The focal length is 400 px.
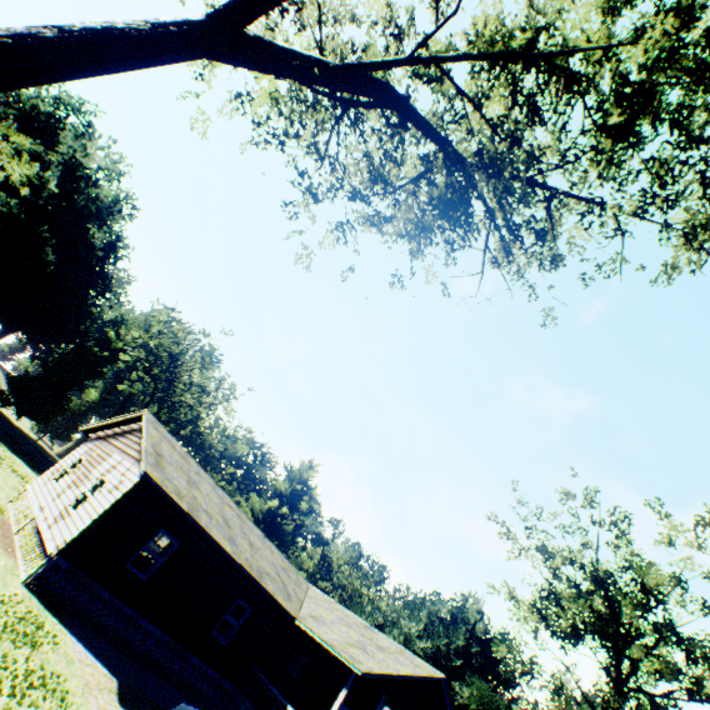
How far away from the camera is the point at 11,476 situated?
2719 cm

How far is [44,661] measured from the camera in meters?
9.70

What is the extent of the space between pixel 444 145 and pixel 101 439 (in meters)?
21.5

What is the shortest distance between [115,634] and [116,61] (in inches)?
743

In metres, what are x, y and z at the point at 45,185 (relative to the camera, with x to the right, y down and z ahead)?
(-36.93, -20.21, 49.93)

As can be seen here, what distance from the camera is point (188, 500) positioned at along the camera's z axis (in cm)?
1573

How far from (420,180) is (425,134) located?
12.1 feet

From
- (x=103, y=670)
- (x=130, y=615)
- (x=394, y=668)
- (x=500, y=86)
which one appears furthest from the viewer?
(x=394, y=668)

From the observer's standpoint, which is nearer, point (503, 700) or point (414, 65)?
point (414, 65)

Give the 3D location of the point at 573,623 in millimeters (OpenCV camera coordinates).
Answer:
(15389, 18889, 27119)

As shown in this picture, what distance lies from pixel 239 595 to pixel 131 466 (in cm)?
728

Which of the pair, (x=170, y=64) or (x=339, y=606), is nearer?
(x=170, y=64)

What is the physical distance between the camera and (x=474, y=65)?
34.9 ft

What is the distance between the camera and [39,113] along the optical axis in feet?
193

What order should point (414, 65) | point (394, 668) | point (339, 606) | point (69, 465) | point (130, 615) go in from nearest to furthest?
1. point (414, 65)
2. point (130, 615)
3. point (394, 668)
4. point (69, 465)
5. point (339, 606)

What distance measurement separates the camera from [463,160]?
11.9 metres

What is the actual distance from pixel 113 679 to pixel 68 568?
3808mm

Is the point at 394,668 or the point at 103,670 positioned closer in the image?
the point at 103,670

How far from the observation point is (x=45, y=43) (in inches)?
179

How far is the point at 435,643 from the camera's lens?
52.2 meters

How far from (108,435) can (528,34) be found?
78.9 feet

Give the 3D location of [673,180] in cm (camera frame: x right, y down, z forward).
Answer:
(663, -362, 815)

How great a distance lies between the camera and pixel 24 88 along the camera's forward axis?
4.63 metres
